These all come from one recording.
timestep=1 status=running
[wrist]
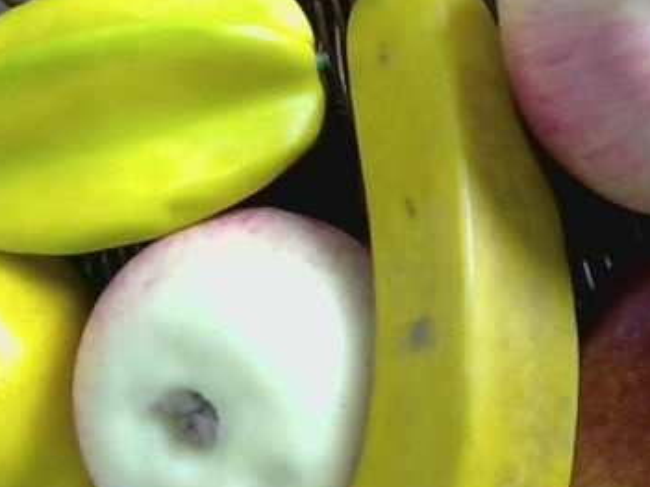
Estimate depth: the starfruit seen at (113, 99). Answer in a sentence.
The camera sees the starfruit seen at (113, 99) at a depth of 187 mm.
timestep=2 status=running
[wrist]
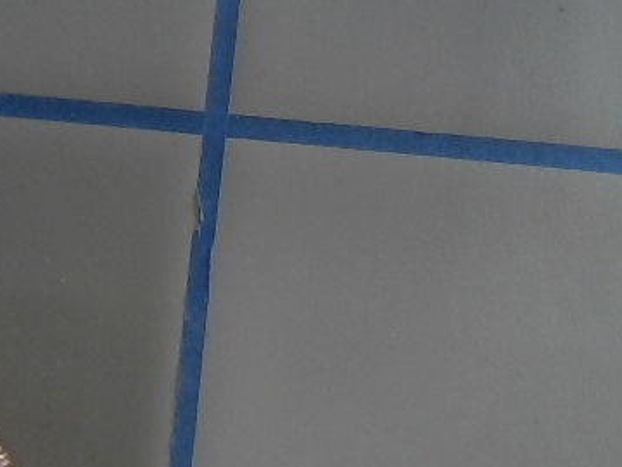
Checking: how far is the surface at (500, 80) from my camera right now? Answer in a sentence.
The z-distance from the camera to the surface at (500, 80) is 350 mm.
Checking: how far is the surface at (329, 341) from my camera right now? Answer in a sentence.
The distance from the camera to the surface at (329, 341) is 346 mm.
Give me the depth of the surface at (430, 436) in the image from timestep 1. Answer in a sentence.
Along the camera's viewing axis, the surface at (430, 436) in the image from timestep 1 is 162 mm out.
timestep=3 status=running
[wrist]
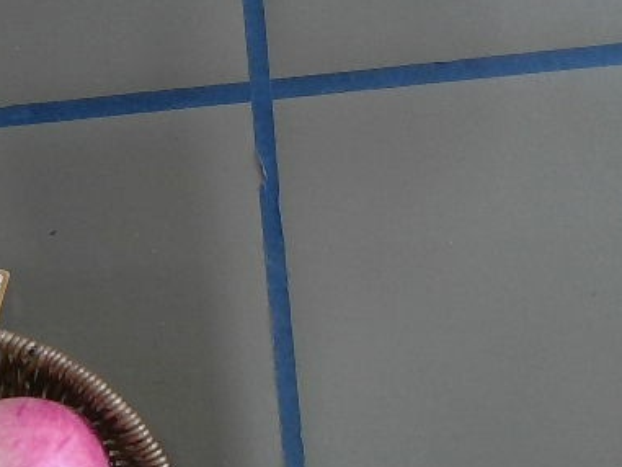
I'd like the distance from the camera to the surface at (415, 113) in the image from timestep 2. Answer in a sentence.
The depth of the surface at (415, 113) in the image from timestep 2 is 349 mm.
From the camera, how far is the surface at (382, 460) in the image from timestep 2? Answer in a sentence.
Looking through the camera, the surface at (382, 460) in the image from timestep 2 is about 346 mm away.
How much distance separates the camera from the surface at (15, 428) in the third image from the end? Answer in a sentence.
The photo places the surface at (15, 428) in the third image from the end at a depth of 190 mm.
